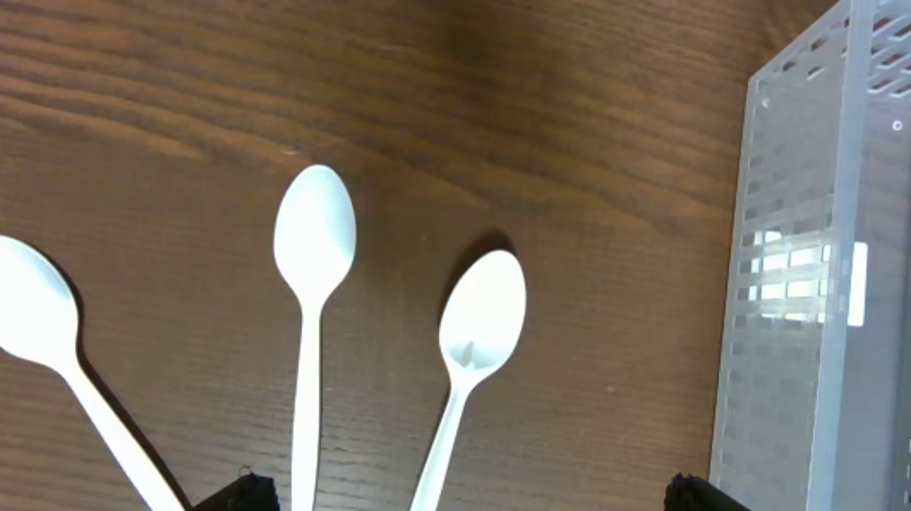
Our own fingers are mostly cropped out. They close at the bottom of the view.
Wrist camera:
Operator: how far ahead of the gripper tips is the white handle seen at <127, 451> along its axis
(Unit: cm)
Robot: 12.6
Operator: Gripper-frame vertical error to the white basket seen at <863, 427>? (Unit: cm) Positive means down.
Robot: 11.7
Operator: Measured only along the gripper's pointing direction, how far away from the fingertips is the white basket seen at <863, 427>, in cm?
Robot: 17.1
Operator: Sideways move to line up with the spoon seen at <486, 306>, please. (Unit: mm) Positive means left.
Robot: -10
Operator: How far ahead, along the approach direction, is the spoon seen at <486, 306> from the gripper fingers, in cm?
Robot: 16.8
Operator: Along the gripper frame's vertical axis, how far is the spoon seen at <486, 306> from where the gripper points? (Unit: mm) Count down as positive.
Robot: 43
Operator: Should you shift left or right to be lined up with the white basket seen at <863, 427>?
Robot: right
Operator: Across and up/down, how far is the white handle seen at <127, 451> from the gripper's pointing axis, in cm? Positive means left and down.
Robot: (15.3, 9.6)
